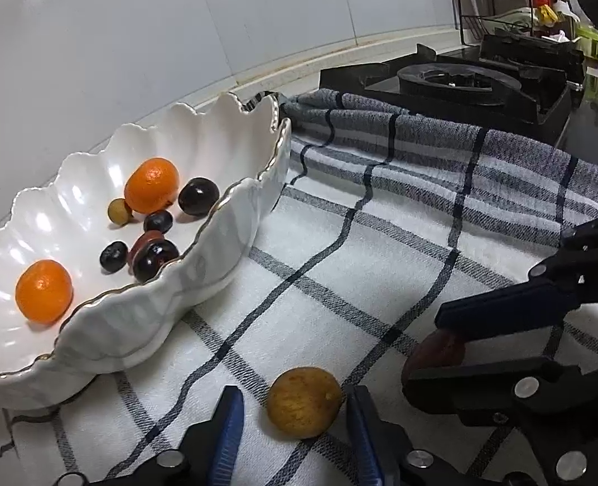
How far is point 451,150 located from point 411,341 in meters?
0.136

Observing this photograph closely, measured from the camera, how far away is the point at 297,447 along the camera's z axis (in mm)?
109

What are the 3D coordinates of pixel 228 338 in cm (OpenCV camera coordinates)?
(-3.4, 4.5, 15.7)

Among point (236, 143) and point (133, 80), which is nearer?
point (236, 143)

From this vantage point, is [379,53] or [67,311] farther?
[379,53]

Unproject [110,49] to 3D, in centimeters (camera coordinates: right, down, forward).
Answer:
(-19.4, -21.8, 28.4)

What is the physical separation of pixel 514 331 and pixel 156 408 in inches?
6.14

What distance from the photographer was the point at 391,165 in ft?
0.768

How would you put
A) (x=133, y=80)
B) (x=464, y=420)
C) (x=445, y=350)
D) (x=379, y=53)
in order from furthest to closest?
(x=379, y=53)
(x=133, y=80)
(x=445, y=350)
(x=464, y=420)

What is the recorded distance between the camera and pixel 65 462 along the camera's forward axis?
0.374ft

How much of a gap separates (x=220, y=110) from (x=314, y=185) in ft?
0.333

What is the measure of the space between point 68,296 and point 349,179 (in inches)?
8.14

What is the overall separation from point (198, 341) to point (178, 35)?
0.353 m

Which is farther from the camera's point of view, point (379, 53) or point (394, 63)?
point (379, 53)

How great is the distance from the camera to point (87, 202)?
28.0 cm

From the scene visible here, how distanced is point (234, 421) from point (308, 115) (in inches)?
10.39

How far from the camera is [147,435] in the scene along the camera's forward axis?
0.402ft

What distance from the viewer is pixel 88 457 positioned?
11.6 cm

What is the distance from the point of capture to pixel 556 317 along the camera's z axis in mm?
96

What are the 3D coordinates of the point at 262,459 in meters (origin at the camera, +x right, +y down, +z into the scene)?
(-0.014, 0.079, 0.108)

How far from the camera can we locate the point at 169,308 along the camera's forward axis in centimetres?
12.2

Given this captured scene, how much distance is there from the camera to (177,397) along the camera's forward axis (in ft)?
0.445

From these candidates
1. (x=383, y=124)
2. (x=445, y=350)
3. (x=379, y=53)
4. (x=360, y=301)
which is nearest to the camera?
(x=445, y=350)
